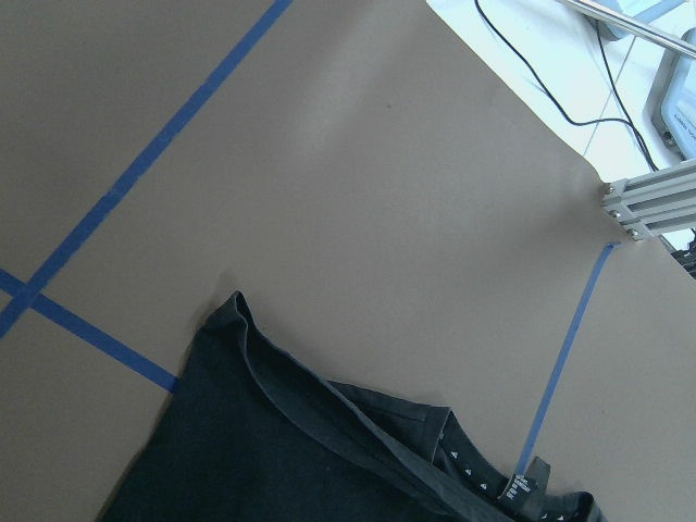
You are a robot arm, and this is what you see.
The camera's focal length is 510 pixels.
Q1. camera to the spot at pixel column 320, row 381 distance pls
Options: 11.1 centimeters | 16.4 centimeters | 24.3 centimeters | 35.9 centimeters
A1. 35.9 centimeters

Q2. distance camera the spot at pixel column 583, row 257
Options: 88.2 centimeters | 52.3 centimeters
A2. 52.3 centimeters

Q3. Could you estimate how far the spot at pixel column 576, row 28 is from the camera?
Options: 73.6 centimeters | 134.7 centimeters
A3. 73.6 centimeters

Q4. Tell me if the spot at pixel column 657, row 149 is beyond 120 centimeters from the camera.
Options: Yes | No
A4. No

